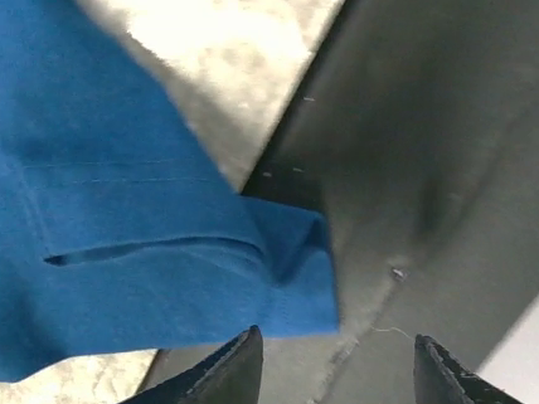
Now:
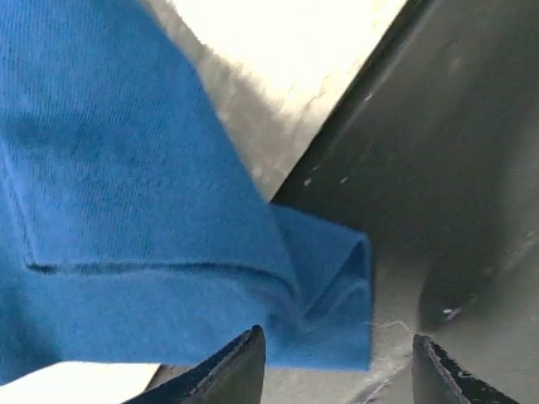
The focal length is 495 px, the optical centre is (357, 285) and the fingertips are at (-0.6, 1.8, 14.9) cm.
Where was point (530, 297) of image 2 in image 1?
[464, 251]
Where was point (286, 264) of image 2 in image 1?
[256, 235]
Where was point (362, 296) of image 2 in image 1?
[323, 263]
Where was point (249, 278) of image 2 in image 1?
[228, 248]
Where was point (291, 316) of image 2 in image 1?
[266, 285]
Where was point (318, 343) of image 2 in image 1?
[293, 311]
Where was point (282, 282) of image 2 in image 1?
[255, 249]
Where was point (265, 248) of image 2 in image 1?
[238, 222]
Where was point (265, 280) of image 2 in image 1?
[240, 248]
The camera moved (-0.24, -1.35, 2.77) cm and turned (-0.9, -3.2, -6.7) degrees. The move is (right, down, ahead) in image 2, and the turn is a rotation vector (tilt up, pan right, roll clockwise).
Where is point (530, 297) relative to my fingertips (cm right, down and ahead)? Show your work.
Same point in image 1: (464, 251)
Lens distortion: small
Corrected for the turn = (464, 251) rotated by (0.9, 3.2, 6.7) degrees = (497, 257)
Parallax in y = 257 - 297 = -40 px
Pixels from centre = 257 - 285 = -28 px
Depth = (focal length · move down - pixels from centre · move ahead) / parallax = (495 · (-1.35) - (-28) · 2.77) / (-40) = (-668.25 - (-77.56)) / (-40) = -590.69 / (-40) = 14.8 cm
Right of the camera = (x - centre x) · depth / focal length = (530 - 357) · 14.8 / 495 = 5.2 cm
Down from the camera = (y - centre y) · depth / focal length = (297 - 285) · 14.8 / 495 = 0.4 cm
Offset = (right, down, depth) - fingertips = (5.2, 0.4, 14.8) - (-0.6, 1.8, 14.9) = (5.8, -1.4, -0.1) cm
Between the fingers? no
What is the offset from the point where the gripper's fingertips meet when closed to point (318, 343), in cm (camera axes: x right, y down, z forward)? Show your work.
Same point in image 1: (293, 311)
Lens distortion: small
Corrected for the turn = (293, 311) rotated by (0.9, 3.2, 6.7) degrees = (319, 297)
Parallax in y = 297 - 343 = -46 px
Pixels from centre = 297 - 285 = 12 px
Depth = (focal length · move down - pixels from centre · move ahead) / parallax = (495 · (-1.35) - 12 · 2.77) / (-46) = (-668.25 - 33.24) / (-46) = -701.49 / (-46) = 15.2 cm
Right of the camera = (x - centre x) · depth / focal length = (318 - 357) · 15.2 / 495 = -1.2 cm
Down from the camera = (y - centre y) · depth / focal length = (343 - 285) · 15.2 / 495 = 1.8 cm
Offset = (right, down, depth) - fingertips = (-1.2, 1.8, 15.2) - (-0.6, 1.8, 14.9) = (-0.6, 0.0, 0.3) cm
Between the fingers? yes
